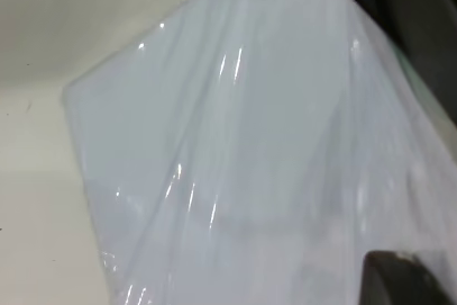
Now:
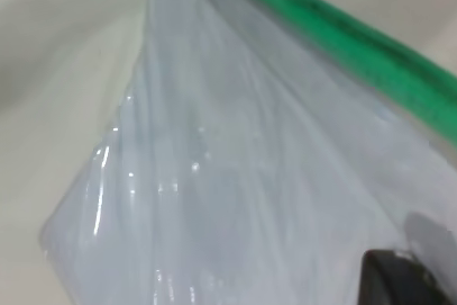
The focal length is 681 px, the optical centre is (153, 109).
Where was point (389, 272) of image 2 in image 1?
on the gripper
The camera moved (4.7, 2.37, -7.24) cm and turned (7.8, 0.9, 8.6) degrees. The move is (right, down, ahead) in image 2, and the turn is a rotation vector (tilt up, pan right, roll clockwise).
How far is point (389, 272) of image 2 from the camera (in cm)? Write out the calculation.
In image 1: it moves with the camera, so can't triangulate
Depth: about 11.2 cm
